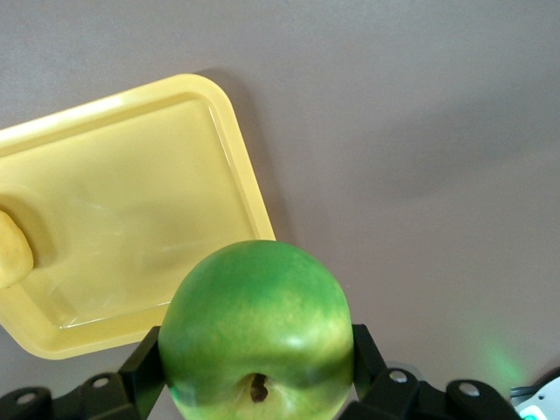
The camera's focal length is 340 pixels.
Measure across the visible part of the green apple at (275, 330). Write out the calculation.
Actual size ~ 7.6 cm
Endpoints: (159, 330), (352, 330)
Apparent size = 352 - 159 = 193 px
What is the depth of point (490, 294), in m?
0.43
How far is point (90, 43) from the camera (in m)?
0.28
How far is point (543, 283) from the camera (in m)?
0.42
